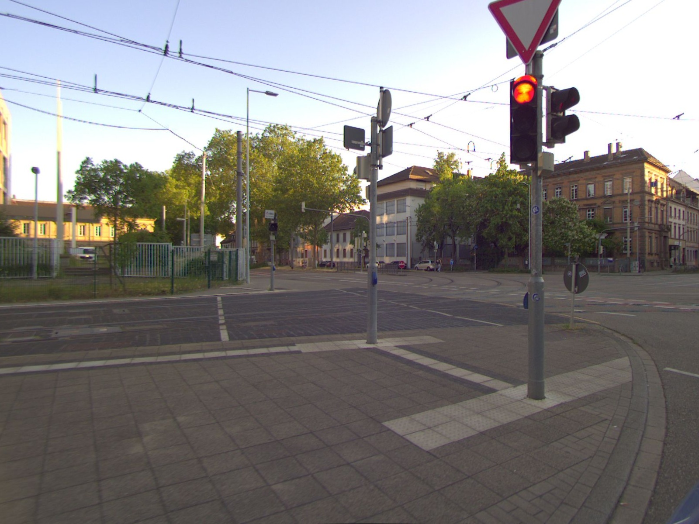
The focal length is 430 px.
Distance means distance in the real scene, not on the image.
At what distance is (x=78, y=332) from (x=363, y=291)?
1074cm

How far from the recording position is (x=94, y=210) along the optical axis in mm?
16536

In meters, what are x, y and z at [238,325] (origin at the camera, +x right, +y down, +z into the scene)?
(-2.23, 1.23, 8.87)

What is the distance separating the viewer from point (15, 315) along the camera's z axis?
1057cm

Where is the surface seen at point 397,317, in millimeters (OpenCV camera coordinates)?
(1097, 1225, 9860)

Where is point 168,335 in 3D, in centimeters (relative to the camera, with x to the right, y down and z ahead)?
(-312, 123, 770)

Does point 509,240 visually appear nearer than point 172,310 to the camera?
No

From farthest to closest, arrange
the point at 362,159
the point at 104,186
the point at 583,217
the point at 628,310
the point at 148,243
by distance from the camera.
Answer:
the point at 583,217, the point at 148,243, the point at 104,186, the point at 628,310, the point at 362,159

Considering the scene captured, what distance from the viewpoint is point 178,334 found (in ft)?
25.4

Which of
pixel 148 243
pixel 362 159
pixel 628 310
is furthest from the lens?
pixel 148 243

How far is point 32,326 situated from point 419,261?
187ft

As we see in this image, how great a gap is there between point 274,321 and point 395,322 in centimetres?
260

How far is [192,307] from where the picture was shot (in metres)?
12.3

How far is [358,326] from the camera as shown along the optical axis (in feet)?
27.6

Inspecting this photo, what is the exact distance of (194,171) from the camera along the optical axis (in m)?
72.5

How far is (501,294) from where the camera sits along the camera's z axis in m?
15.9

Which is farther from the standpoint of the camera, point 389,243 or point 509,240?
point 389,243

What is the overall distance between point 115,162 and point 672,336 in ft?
56.2

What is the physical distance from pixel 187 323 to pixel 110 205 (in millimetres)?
9677

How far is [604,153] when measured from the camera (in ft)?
238

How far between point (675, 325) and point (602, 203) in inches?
2551

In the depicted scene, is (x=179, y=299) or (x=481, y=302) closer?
(x=481, y=302)

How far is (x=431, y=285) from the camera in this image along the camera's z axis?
21833 mm
